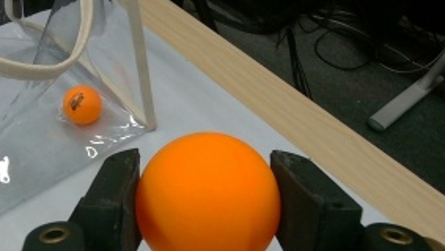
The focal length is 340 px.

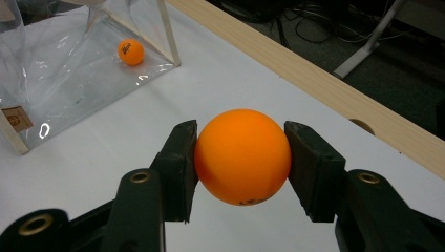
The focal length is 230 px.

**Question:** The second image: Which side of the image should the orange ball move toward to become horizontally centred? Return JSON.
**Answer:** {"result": "right"}

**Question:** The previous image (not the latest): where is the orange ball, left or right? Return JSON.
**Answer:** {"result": "left"}

